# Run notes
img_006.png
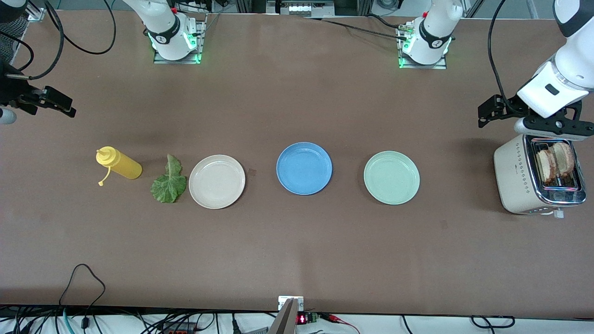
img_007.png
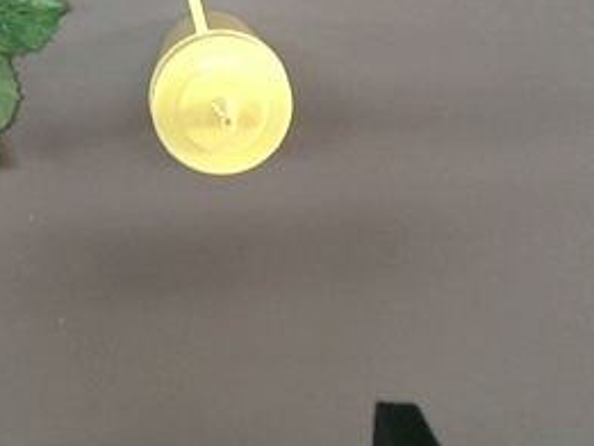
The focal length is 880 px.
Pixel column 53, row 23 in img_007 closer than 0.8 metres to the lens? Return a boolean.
True
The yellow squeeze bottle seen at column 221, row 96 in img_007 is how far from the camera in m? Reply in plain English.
That's 0.368 metres.
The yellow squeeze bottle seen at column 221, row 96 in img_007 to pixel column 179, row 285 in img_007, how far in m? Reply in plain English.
About 0.227 metres, straight-line.
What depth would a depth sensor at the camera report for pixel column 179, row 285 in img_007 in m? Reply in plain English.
Estimated at 0.570 metres.
